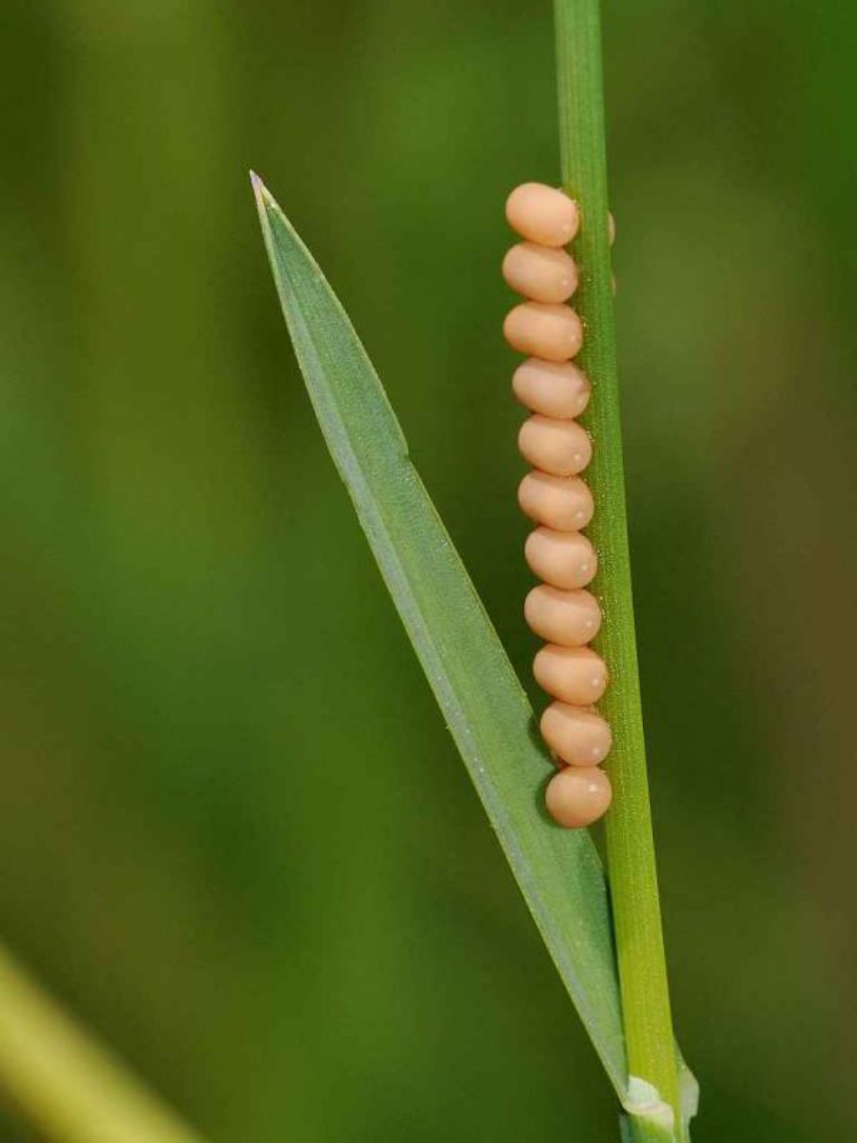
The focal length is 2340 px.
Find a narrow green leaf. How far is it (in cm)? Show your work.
Pixel: (453, 640)
Opposite edges: (260, 183), (624, 1097)
Size in pixels = √((624 - 260)² + (1097 - 183)²) = 984 px
Actual size ≈ 2.9 cm
Depth = focal length × actual size / size in pixels = 2340 × 2.9 / 984 = 6.9 cm
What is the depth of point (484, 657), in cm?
7.0
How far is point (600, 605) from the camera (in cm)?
6.8
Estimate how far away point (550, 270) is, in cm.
6.5
